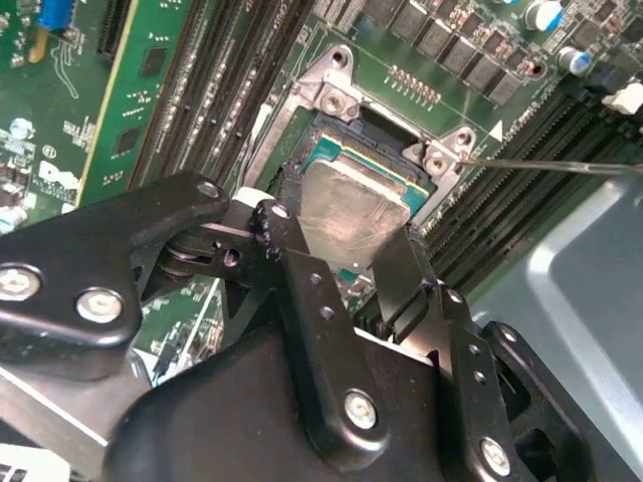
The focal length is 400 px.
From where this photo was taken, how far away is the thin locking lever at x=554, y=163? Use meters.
0.115m
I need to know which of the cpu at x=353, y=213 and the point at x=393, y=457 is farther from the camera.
The cpu at x=353, y=213
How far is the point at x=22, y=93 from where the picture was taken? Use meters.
0.145m
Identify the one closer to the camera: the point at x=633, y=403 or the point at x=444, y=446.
The point at x=444, y=446
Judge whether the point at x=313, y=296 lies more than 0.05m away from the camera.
Yes
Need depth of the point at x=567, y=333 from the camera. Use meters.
0.153m
